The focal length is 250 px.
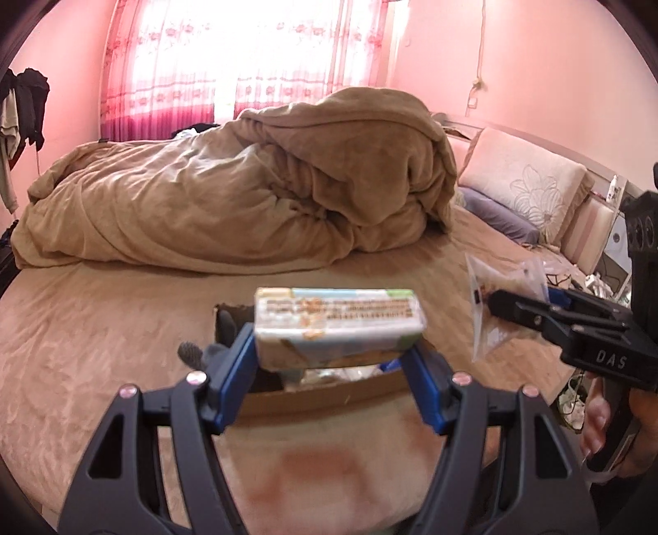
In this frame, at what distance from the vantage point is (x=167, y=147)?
1.860 ft

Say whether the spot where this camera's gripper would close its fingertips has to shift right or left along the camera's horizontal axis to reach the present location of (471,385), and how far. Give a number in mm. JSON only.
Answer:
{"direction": "right", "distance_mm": 49}

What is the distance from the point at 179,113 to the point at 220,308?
8.728ft

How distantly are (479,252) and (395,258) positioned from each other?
0.342m

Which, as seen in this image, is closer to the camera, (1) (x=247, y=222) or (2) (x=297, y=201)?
(1) (x=247, y=222)

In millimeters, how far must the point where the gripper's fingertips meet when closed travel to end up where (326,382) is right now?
158

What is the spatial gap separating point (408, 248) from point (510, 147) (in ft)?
3.273

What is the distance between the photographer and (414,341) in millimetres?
94

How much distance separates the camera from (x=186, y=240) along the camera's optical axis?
40.4 cm

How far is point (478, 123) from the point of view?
1408 millimetres

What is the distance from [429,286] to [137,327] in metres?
0.559

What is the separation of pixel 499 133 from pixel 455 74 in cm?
98.8

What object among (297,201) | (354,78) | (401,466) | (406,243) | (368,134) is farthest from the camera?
(354,78)

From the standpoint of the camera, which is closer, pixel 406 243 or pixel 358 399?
pixel 358 399

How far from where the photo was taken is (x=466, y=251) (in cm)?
70.1

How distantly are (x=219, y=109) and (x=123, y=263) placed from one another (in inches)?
93.12

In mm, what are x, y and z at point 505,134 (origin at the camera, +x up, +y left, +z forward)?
(735, -993, 1002)

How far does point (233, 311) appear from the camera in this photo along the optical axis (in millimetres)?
294

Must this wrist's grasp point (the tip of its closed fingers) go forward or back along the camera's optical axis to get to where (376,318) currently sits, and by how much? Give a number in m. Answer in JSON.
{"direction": "back", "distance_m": 0.039}

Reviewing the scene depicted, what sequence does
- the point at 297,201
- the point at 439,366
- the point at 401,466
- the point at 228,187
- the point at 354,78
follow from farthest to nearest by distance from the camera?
the point at 354,78, the point at 297,201, the point at 228,187, the point at 401,466, the point at 439,366

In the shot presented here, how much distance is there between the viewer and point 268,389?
0.753 feet

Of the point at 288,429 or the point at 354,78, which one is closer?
the point at 288,429

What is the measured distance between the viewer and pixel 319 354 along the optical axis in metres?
0.092

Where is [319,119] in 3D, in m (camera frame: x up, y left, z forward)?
(0.238, 0.012, 0.359)

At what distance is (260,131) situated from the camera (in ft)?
1.579

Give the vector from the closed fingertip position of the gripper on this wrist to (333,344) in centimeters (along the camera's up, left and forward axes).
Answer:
(0.7, -0.2, -4.3)

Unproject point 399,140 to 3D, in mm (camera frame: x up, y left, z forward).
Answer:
(206, -118, 364)
